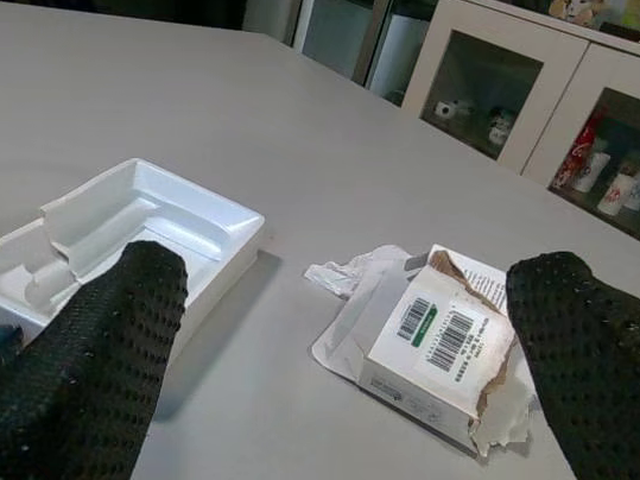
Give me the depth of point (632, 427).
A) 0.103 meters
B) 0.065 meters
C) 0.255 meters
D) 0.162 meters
B)
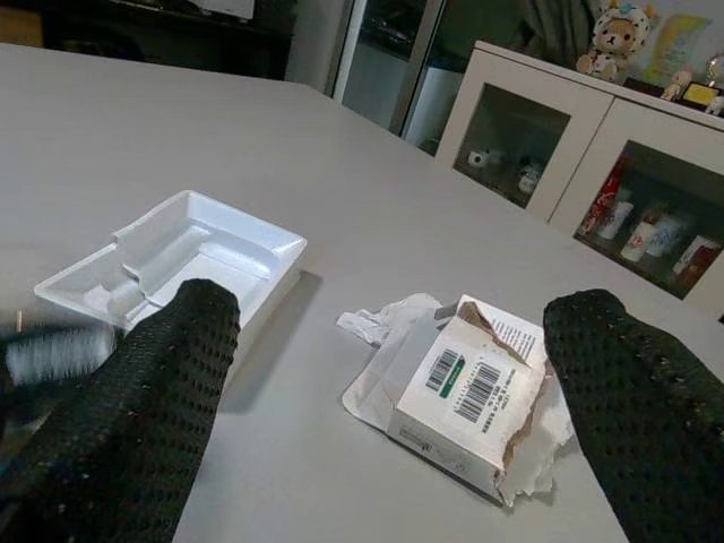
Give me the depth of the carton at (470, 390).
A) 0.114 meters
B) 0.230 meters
B)
